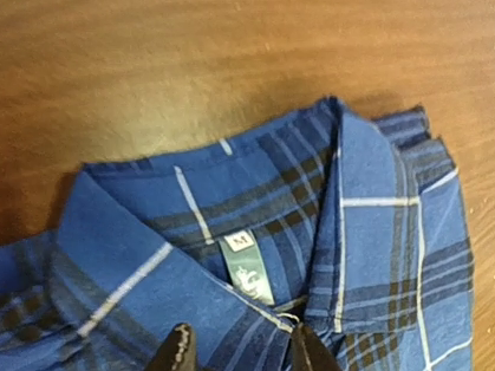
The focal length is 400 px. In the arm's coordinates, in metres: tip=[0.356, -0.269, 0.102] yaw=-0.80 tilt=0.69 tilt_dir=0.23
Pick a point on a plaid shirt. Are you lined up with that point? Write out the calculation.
Plaid shirt: pixel (57, 317)
Where the gripper would land if lowered vertically: (187, 295)
Offset right in the picture ≈ -0.051 m
Offset up in the picture ≈ -0.011 m
Picture right, in the arm's axes = (cos(yaw), sin(yaw)) = (cos(-0.80), sin(-0.80)) = (0.697, -0.717)
Picture up, in the arm's axes = (-sin(yaw), cos(yaw)) = (0.717, 0.697)
Move = offset right × picture right + offset up × picture up = -0.051 × (0.697, -0.717) + (-0.011) × (0.717, 0.697) = (-0.043, 0.029) m
New position = tip + move = (0.356, -0.269) + (-0.043, 0.029) = (0.313, -0.240) m
Length of the move = √((-0.043)² + 0.029²) = 0.052 m
Lined up (within 0.02 m)? 0.052 ≥ 0.02, so no
